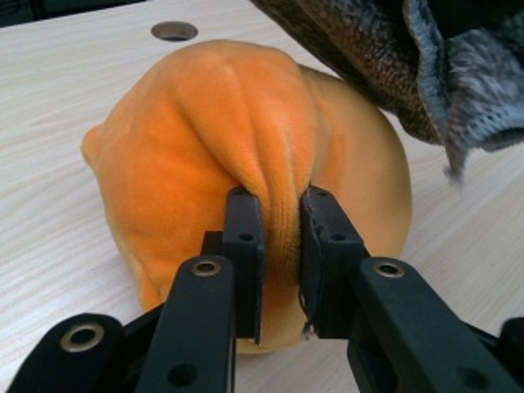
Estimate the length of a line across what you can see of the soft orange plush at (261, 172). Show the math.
Real span ≈ 10.6 cm
Endpoints: (137, 282), (353, 92)
Span in pixels = √((353 - 137)² + (282 - 92)²) = 288 px
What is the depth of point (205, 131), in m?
0.093
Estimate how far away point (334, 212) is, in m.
0.087
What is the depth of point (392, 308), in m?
0.060
